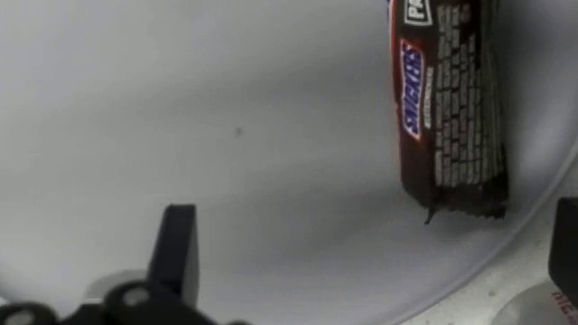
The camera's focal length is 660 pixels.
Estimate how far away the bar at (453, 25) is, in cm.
18.6
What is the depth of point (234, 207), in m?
0.245
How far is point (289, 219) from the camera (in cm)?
24.6
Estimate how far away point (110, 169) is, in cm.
24.2
